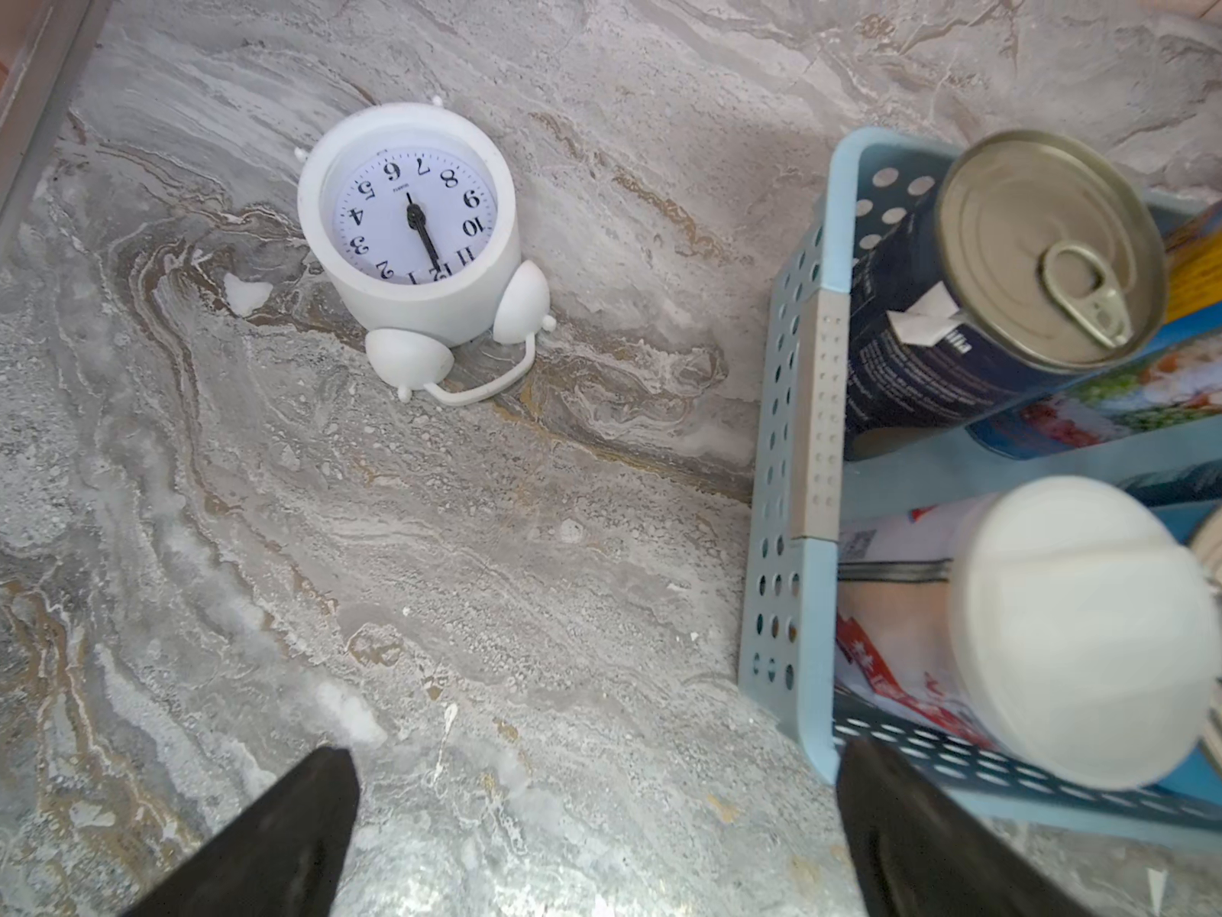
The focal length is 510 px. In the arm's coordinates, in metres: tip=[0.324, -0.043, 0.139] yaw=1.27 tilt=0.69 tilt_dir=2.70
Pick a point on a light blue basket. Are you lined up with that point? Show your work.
Light blue basket: at (811, 491)
Going straight down, the gripper lands at: (562, 663)
Offset right in the image ≈ 0.071 m
Offset up in the image ≈ 0.055 m
Image right, in the arm's axes = (cos(yaw), sin(yaw)) = (cos(1.27), sin(1.27)) = (0.296, 0.955)
Image up, in the arm's axes = (-sin(yaw), cos(yaw)) = (-0.955, 0.296)
Move = offset right · image right + offset up · image up = 0.071 · (0.296, 0.955) + 0.055 · (-0.955, 0.296) = (-0.032, 0.084) m
New position = tip + move = (0.324, -0.043) + (-0.032, 0.084) = (0.292, 0.041) m
Distance to move = √((-0.032)² + 0.084²) = 0.090 m
Lined up (within 0.02 m)? 0.090 ≥ 0.02, so no
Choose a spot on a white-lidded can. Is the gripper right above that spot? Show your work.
White-lidded can: at (1030, 625)
Going straight down, the gripper lands at: (562, 663)
Offset right in the image ≈ 0.098 m
Offset up in the image ≈ 0.021 m
Image right, in the arm's axes = (cos(yaw), sin(yaw)) = (cos(1.27), sin(1.27)) = (0.296, 0.955)
Image up, in the arm's axes = (-sin(yaw), cos(yaw)) = (-0.955, 0.296)
Move = offset right · image right + offset up · image up = 0.098 · (0.296, 0.955) + 0.021 · (-0.955, 0.296) = (0.009, 0.100) m
New position = tip + move = (0.324, -0.043) + (0.009, 0.100) = (0.333, 0.057) m
Distance to move = √(0.009² + 0.100²) = 0.100 m
Lined up (within 0.02 m)? 0.100 ≥ 0.02, so no
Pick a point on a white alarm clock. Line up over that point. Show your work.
White alarm clock: at (408, 215)
Going straight down, the gripper lands at: (562, 663)
Offset right in the image ≈ -0.068 m
Offset up in the image ≈ 0.173 m
Image right, in the arm's axes = (cos(yaw), sin(yaw)) = (cos(1.27), sin(1.27)) = (0.296, 0.955)
Image up, in the arm's axes = (-sin(yaw), cos(yaw)) = (-0.955, 0.296)
Move = offset right · image right + offset up · image up = -0.068 · (0.296, 0.955) + 0.173 · (-0.955, 0.296) = (-0.185, -0.014) m
New position = tip + move = (0.324, -0.043) + (-0.185, -0.014) = (0.139, -0.057) m
Distance to move = √((-0.185)² + (-0.014)²) = 0.186 m
Already lined up (within 0.02 m)? 0.186 ≥ 0.02, so no
